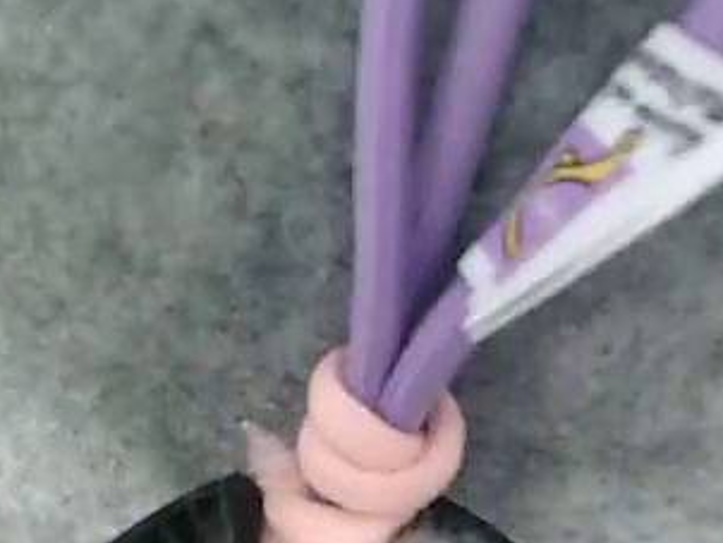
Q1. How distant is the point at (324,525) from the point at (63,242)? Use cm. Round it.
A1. 4 centimetres.

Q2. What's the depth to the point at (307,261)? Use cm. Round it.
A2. 11 centimetres.

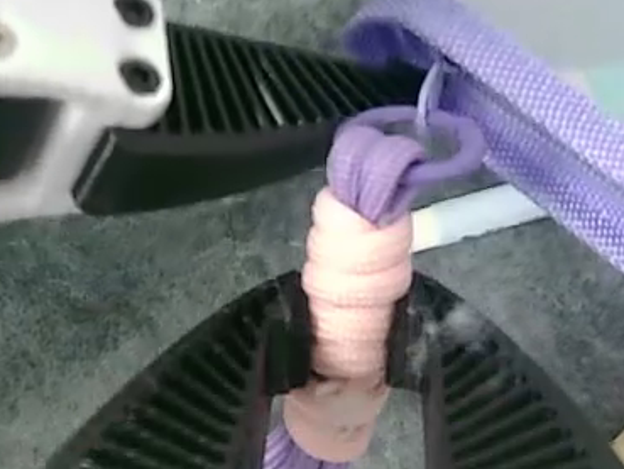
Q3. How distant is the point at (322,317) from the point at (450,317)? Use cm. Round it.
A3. 2 centimetres.

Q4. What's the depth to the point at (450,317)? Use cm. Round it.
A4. 12 centimetres.

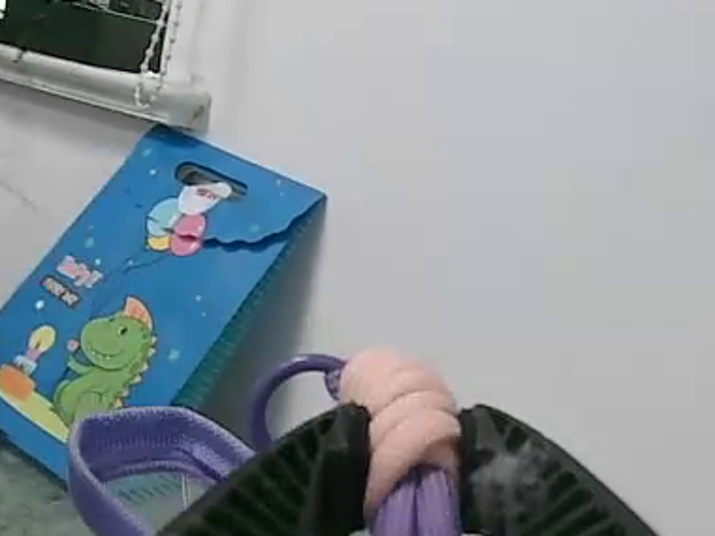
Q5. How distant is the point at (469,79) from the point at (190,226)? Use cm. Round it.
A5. 24 centimetres.

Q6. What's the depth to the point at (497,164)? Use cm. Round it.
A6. 56 centimetres.

